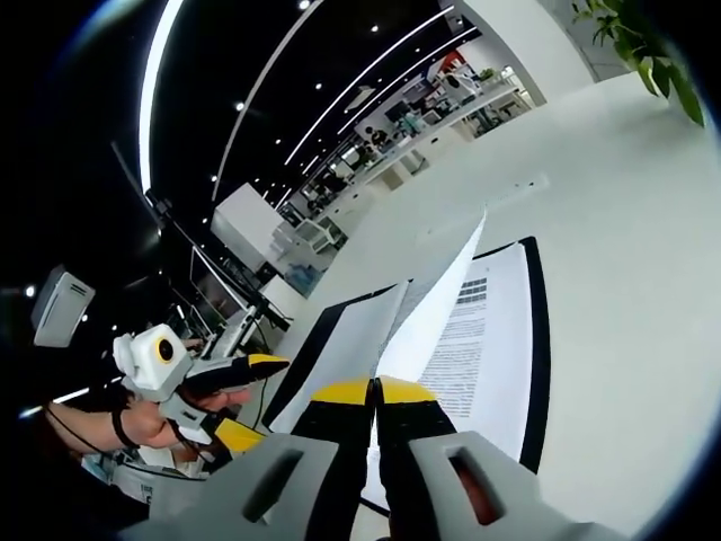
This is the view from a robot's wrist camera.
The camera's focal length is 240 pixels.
Q1. Depth check: which is nearer the camera, the point at (523, 404) or the point at (390, 79)?
A1. point at (523, 404)

Q2. Which sits in front relative to the camera, the point at (375, 194) or the point at (321, 145)?
A2. point at (375, 194)

Q3. Given the point at (425, 122) and the point at (290, 393), return the one farther from the camera.
A3. point at (425, 122)

